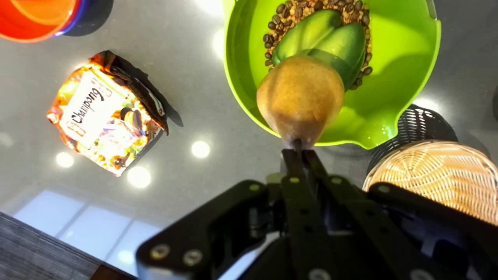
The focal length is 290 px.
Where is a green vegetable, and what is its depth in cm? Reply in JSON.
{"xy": [342, 46], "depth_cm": 28.2}
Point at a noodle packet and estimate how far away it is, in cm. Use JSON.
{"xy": [109, 113], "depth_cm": 36.7}
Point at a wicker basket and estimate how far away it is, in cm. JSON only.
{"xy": [432, 171], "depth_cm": 38.6}
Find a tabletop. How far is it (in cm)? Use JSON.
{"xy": [225, 171], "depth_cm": 43.9}
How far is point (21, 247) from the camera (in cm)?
230.4
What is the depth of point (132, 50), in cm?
37.1
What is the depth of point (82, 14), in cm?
35.8
